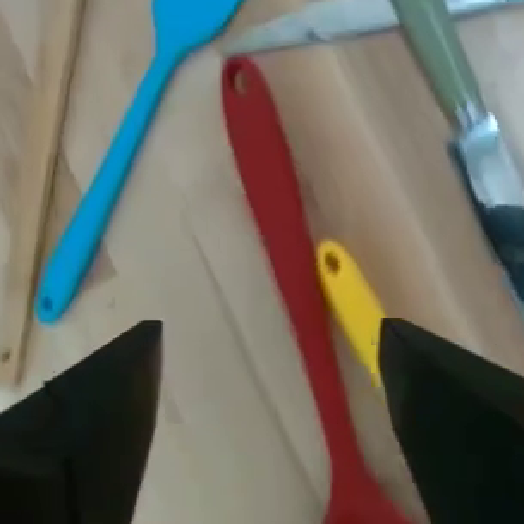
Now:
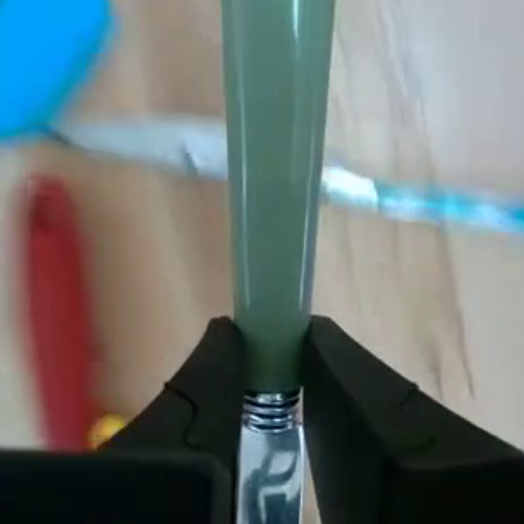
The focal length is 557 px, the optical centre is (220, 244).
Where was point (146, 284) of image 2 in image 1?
[331, 123]
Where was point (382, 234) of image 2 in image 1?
out of view
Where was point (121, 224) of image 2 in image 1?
[300, 80]
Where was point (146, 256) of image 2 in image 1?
[326, 100]
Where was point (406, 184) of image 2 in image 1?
out of view
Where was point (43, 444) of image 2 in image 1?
[269, 284]
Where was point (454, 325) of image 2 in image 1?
out of view
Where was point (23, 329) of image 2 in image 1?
[238, 183]
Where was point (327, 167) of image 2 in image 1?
out of view
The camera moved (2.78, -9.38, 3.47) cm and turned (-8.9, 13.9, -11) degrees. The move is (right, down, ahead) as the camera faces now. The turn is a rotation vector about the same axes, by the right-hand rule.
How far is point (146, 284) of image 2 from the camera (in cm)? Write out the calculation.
Same point in image 1: (331, 123)
Lens distortion: small
Corrected for the turn = (331, 123) rotated by (8.9, -13.9, 11) degrees = (227, 44)
Disparity in y = 44 − 284 = -240 px
Pixels from centre = 44 − 244 = -200 px
Depth = (focal length × move down − pixels from centre × move ahead) / disparity = (557 × (-9.38) − (-200) × 3.47) / (-240) = (-5224.66 − (-694)) / (-240) = -4530.66 / (-240) = 18.9 cm
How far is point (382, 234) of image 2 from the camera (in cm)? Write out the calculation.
Same point in image 1: out of view, so can't triangulate
Depth by eye ≈ 18.0 cm
